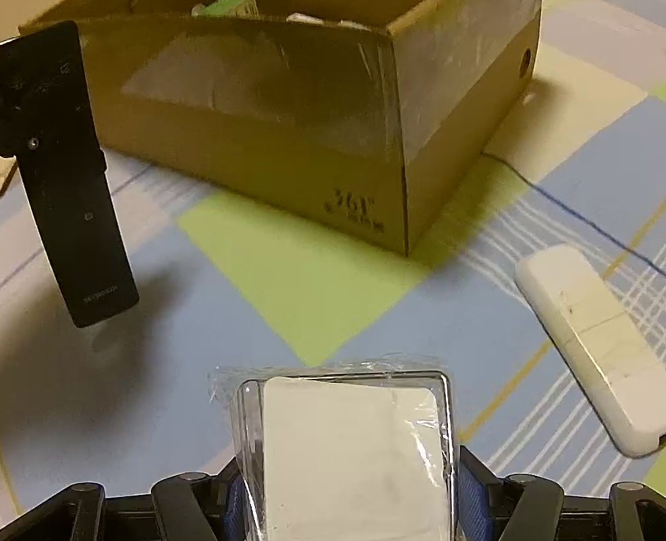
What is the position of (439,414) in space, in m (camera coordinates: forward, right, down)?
(0.121, 0.027, 0.037)

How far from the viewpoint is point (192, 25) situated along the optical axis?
0.684 feet

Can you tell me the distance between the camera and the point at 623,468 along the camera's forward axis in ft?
0.564

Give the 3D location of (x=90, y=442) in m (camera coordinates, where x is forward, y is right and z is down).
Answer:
(0.218, -0.125, 0.083)

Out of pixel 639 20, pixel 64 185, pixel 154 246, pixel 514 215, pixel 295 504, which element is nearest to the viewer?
pixel 295 504

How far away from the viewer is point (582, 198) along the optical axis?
0.874ft

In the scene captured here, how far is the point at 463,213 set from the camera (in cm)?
27.1

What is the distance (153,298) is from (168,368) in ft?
0.163

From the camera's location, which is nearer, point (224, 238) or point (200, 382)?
point (200, 382)

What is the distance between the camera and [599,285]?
0.214 metres

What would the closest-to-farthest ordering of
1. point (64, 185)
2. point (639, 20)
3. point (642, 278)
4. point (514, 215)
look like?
point (64, 185) < point (642, 278) < point (514, 215) < point (639, 20)

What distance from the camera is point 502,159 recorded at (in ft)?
0.968

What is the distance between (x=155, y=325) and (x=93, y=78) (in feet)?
0.604

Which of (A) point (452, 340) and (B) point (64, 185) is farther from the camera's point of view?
(A) point (452, 340)

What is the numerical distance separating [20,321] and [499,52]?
1.115 feet

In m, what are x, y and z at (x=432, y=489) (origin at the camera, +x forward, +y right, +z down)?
(0.111, 0.024, 0.053)

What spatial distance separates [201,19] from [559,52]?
0.317 metres

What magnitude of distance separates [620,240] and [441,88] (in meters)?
0.135

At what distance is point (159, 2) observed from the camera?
40.5 centimetres

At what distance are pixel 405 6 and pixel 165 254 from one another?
0.891 ft

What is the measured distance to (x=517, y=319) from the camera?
8.86 inches

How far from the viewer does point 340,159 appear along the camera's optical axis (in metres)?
0.226
